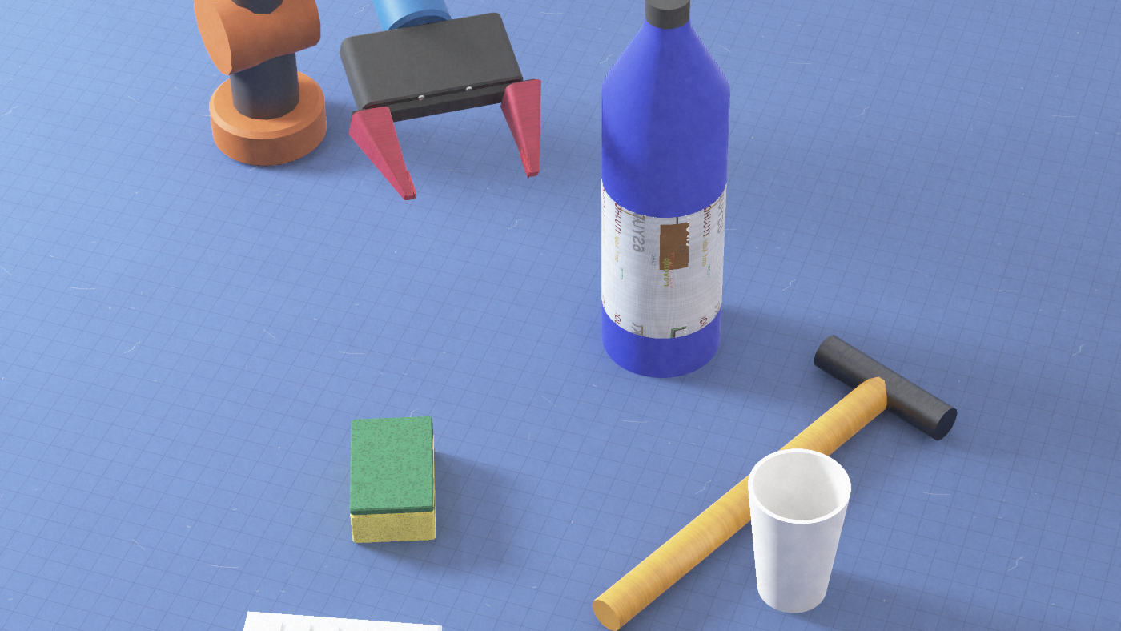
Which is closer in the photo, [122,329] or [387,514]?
[387,514]

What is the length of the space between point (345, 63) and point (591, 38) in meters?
0.471

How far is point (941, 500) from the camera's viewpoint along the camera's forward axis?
181.1 centimetres

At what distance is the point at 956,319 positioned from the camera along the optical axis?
76.58 inches

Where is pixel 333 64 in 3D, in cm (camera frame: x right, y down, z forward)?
(-19.0, -21.0, 218.1)

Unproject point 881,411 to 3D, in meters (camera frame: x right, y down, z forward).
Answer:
(0.229, 0.068, 1.861)

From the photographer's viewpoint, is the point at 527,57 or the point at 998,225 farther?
the point at 527,57

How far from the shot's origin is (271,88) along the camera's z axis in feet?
6.736

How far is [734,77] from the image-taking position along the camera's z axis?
85.12 inches

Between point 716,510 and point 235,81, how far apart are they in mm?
562

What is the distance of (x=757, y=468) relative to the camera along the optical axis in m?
1.699

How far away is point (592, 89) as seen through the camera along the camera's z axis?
2153 mm

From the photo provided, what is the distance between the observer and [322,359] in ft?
6.304

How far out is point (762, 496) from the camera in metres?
1.718

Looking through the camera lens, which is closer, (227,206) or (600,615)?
(600,615)

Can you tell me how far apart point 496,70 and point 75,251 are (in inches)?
16.72

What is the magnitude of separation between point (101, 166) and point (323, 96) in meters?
0.186
